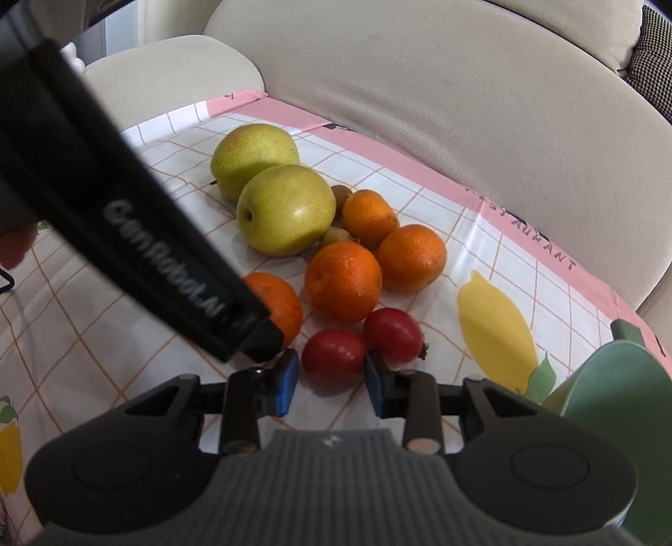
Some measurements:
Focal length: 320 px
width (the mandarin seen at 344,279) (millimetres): 45
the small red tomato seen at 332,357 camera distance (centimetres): 14.1
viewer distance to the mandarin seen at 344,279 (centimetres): 16.8
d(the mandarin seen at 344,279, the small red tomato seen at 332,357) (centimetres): 4.5
